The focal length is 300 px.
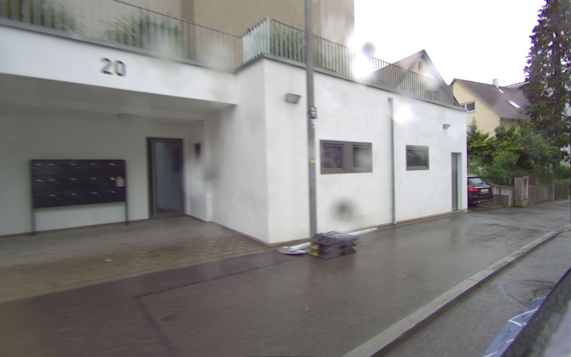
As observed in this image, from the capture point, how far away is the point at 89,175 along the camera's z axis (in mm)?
6728

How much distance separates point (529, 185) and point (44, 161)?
17.1 metres

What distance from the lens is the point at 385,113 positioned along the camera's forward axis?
25.9ft

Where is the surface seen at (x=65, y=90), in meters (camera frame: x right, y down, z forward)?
(-3.64, -1.37, 4.97)

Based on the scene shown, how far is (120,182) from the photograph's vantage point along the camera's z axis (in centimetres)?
712

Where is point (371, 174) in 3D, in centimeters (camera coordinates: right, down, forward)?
(227, -1, 750)

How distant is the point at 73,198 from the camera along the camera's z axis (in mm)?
6511

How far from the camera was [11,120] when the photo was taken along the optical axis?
6.07 m

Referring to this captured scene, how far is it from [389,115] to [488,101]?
96.7ft

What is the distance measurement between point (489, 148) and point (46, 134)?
74.3 ft

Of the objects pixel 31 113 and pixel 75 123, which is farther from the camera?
pixel 75 123

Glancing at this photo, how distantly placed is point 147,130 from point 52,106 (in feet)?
7.63

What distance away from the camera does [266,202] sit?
557 centimetres

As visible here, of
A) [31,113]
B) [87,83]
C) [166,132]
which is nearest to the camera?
[87,83]

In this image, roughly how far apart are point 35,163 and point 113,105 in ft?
6.68

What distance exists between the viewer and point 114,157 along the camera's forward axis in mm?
7202

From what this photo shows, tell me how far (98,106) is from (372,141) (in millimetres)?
6294

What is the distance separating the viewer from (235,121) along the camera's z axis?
6404 mm

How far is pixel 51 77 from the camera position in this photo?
4.39 m

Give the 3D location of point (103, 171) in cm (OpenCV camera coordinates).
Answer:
(-416, -8, 691)

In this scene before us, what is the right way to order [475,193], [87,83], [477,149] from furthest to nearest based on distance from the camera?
[477,149]
[475,193]
[87,83]

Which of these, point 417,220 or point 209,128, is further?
point 417,220
